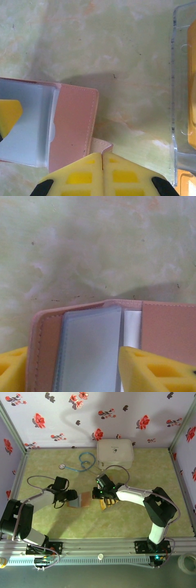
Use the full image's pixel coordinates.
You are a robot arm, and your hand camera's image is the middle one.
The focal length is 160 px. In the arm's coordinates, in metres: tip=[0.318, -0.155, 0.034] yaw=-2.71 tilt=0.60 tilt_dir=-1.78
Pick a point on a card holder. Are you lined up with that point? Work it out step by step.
Card holder: at (174, 335)
Where the gripper would land, going straight down: (77, 344)
Gap right in the picture ≈ 0.075 m
Gap up in the picture ≈ -0.002 m
Picture right, in the arm's axes = (cos(yaw), sin(yaw)) = (cos(-2.71), sin(-2.71)) = (-0.908, -0.418)
Picture up, in the arm's axes = (-sin(yaw), cos(yaw)) = (0.418, -0.908)
Move = gap right × picture right + gap up × picture up = 0.075 × (-0.908, -0.418) + (-0.002) × (0.418, -0.908) = (-0.069, -0.030) m
Target = tip + move = (0.318, -0.155) + (-0.069, -0.030) = (0.249, -0.185) m
Distance to move = √((-0.069)² + (-0.030)²) = 0.075 m
Lined up (within 0.02 m)? 0.075 ≥ 0.02, so no
